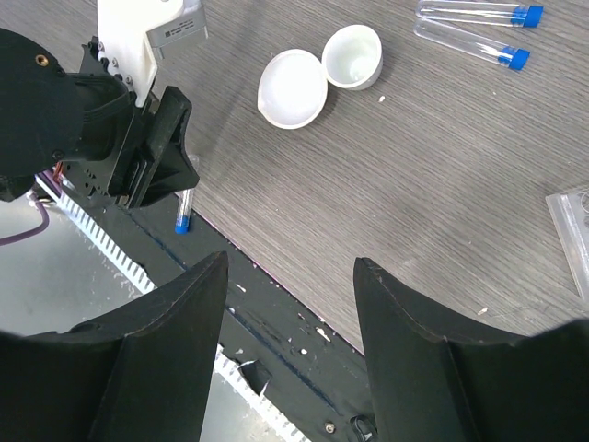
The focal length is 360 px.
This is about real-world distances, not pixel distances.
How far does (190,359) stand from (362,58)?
25.6 cm

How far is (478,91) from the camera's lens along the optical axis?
26.5cm

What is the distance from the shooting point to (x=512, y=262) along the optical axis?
265 millimetres

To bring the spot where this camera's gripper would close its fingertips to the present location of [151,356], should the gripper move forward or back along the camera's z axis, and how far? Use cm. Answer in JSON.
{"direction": "back", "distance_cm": 7.8}

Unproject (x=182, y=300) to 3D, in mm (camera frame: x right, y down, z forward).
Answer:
(-29, 21, 93)

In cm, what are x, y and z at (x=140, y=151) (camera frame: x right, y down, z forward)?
(-11.1, -4.9, 25.5)

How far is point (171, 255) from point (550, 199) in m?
0.36

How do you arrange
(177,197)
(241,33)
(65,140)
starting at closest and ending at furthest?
1. (65,140)
2. (241,33)
3. (177,197)

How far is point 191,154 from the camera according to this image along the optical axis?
0.38m

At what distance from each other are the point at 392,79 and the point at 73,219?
1.405ft

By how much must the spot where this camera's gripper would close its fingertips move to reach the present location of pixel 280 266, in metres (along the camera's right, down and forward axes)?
(-0.012, 0.026, 0.197)

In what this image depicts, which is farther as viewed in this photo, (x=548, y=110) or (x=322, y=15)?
(x=322, y=15)

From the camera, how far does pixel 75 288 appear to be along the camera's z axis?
0.48m

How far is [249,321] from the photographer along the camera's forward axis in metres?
0.37

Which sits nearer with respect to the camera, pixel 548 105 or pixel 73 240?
pixel 548 105

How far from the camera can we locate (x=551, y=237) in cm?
25.3

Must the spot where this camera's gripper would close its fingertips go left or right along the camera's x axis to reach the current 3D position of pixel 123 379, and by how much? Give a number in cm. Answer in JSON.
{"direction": "left", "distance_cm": 2.6}

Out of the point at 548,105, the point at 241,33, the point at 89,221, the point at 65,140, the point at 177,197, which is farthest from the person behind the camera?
the point at 89,221

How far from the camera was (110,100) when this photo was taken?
9.06 inches

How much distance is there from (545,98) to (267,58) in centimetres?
22.8

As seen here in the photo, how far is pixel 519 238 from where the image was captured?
0.858ft

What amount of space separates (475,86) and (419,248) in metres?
0.13

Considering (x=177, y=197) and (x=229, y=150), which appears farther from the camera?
(x=177, y=197)

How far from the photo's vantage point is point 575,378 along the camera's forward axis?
0.04 m

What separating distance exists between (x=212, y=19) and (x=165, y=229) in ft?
0.74

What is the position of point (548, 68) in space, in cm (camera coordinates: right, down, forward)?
(17.4, -10.5, 24.6)

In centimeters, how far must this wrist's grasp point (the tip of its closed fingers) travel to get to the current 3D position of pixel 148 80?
15.6
